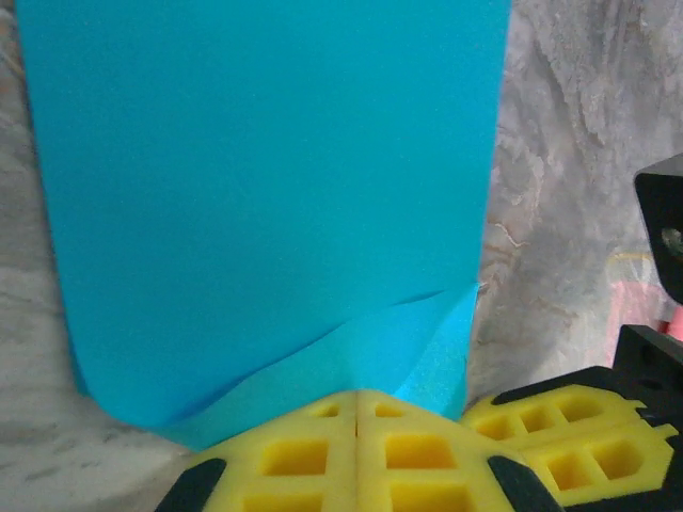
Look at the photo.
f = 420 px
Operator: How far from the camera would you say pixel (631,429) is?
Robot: Roughly 10.3 cm.
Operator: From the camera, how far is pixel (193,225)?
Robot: Roughly 6.3 cm.
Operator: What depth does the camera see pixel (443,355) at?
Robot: Roughly 11.5 cm.
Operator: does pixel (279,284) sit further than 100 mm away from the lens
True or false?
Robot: False.
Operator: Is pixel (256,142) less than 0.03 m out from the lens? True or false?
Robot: False.
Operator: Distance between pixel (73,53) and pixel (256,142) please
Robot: Roughly 2.6 cm.
